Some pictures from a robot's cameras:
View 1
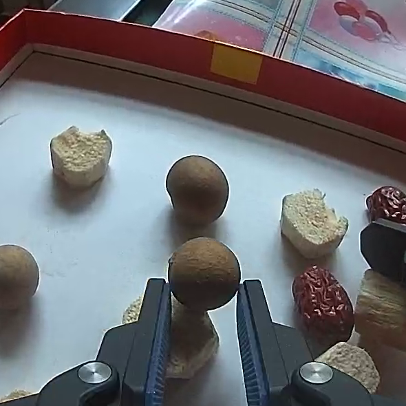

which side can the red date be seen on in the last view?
right
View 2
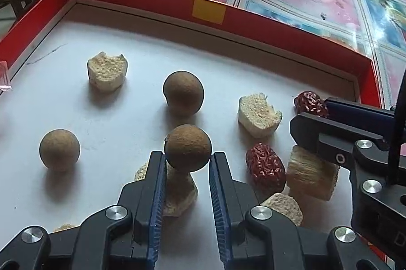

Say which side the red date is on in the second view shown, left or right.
right
